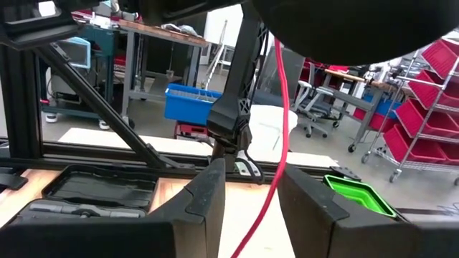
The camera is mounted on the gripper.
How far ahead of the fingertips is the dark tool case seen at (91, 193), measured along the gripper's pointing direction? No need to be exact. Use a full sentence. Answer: Along where the gripper points, the separation between its tips and the dark tool case seen at (91, 193) is 9 inches.
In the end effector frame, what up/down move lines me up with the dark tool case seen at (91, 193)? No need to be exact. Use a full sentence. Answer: In the wrist view, the vertical jog that puts the tool tip in line with the dark tool case seen at (91, 193) is 7 inches down.
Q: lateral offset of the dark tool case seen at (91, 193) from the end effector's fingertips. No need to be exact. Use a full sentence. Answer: The sideways correction needed to align the end effector with the dark tool case seen at (91, 193) is 9 inches left.
